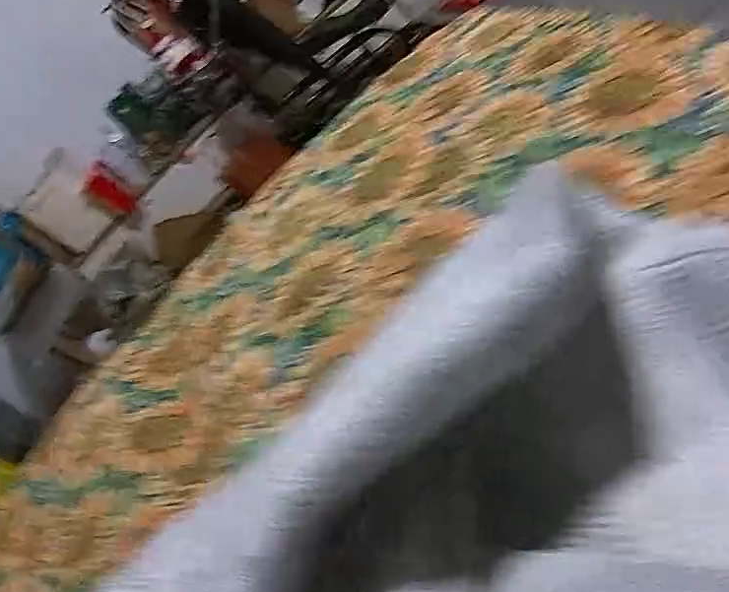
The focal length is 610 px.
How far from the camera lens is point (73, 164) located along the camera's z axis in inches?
84.82

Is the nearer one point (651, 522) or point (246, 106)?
point (651, 522)

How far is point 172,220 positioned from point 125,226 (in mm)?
179

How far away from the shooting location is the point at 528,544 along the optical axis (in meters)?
0.136

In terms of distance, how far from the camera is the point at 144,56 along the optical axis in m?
2.205

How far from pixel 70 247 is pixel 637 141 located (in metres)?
2.251

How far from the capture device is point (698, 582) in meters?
0.101

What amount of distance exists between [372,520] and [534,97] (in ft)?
0.767

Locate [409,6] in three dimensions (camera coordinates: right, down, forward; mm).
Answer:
(216, -1298, 2460)

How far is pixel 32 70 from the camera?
6.737 ft

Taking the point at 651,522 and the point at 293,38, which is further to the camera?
the point at 293,38

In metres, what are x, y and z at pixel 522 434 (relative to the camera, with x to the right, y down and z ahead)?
(0.043, 0.036, 0.157)

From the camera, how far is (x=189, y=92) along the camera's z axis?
6.100 ft

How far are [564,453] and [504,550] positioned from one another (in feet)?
0.096

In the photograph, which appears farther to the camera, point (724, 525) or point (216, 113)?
point (216, 113)

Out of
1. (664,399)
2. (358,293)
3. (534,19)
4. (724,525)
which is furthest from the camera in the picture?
(534,19)

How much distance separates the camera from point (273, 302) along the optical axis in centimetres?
32.3

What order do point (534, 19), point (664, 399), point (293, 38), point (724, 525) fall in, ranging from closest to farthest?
point (724, 525) → point (664, 399) → point (534, 19) → point (293, 38)

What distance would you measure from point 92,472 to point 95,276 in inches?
77.10

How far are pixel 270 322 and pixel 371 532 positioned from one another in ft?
0.554

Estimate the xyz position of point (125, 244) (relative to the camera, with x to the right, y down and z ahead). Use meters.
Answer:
(-0.879, -0.227, 2.166)

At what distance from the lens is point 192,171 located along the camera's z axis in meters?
2.174

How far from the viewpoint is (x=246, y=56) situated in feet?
6.050
